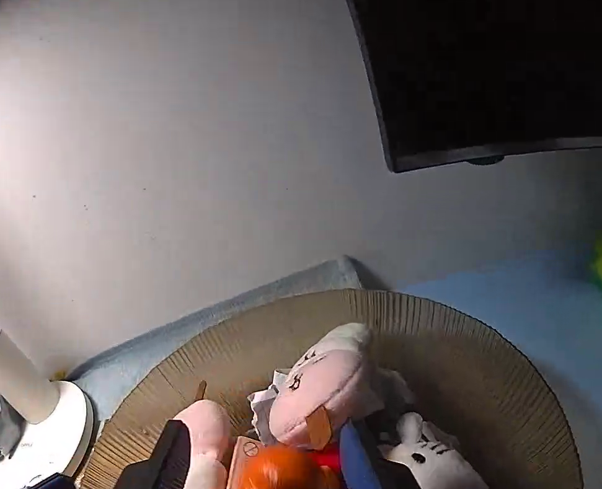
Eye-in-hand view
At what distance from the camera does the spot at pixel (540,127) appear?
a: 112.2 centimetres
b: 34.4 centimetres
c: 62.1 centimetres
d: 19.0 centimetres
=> d: 19.0 centimetres
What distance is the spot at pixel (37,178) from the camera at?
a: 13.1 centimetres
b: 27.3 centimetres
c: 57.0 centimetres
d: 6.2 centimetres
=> b: 27.3 centimetres
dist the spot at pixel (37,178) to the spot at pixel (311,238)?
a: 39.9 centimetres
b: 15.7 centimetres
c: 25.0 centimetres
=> c: 25.0 centimetres
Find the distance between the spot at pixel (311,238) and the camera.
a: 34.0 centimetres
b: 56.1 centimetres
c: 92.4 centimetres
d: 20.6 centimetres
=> a: 34.0 centimetres
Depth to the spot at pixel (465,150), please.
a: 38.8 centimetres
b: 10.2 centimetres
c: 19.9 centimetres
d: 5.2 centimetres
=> c: 19.9 centimetres
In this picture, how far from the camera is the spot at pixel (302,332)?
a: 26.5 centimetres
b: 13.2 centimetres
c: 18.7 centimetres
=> a: 26.5 centimetres
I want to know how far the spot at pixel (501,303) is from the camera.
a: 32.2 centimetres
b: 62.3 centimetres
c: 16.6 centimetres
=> a: 32.2 centimetres
